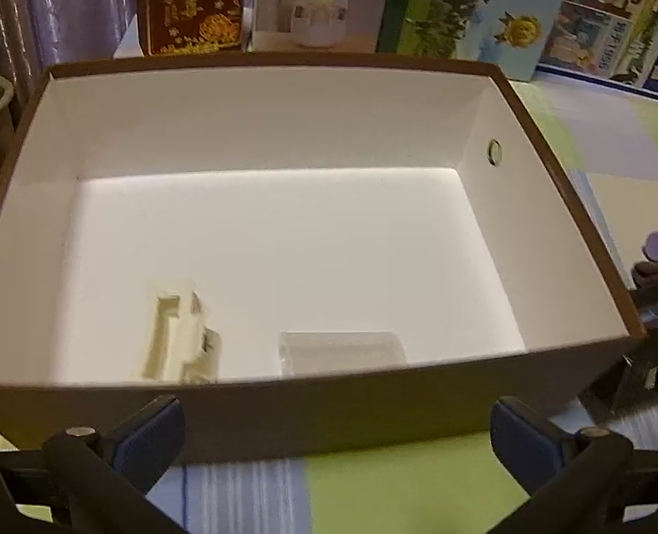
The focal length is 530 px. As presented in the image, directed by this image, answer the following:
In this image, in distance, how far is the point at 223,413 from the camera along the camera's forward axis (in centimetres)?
22.5

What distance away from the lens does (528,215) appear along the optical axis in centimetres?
35.4

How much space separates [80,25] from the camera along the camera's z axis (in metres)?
1.328

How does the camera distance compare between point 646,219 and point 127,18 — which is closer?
point 646,219

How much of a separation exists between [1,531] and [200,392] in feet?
0.489

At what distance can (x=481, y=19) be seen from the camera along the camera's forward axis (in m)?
0.520

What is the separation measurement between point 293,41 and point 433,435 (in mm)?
419

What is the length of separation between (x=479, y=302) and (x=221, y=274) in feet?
0.623

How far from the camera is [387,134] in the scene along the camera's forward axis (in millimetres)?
425

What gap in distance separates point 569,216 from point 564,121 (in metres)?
0.312

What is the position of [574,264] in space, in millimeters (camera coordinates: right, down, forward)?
(151, -2, 304)

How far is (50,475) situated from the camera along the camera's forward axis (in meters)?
0.081

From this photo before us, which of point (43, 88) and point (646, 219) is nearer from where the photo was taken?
point (43, 88)

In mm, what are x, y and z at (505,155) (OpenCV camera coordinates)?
(132, -84, 379)

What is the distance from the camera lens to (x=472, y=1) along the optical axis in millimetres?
501

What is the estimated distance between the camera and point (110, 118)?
0.364 metres

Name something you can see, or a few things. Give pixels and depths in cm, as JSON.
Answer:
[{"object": "brown box", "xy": [281, 425], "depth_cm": 24.8}]

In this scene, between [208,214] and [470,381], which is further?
[208,214]
